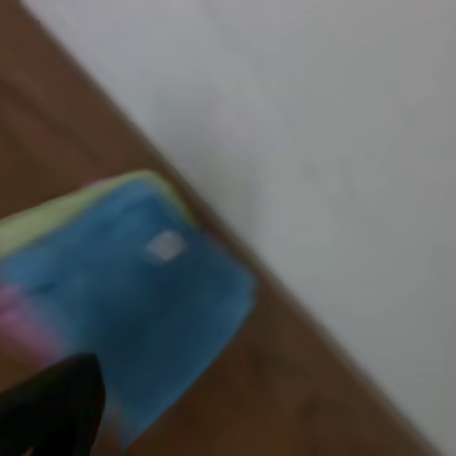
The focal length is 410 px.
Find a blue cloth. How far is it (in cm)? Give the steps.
Position in the image: (147, 309)
Opposite edges: (77, 217), (198, 375)
Size in the image = sqrt((198 - 77)^2 + (375 - 217)^2) = 199 px
Physical size: about 15.5 cm
Distance = focal length * physical size / size in the image = 410 * 15.5 / 199 = 31.9 cm
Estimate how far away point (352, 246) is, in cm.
50.9
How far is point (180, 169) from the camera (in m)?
0.507
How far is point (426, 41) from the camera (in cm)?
35.9
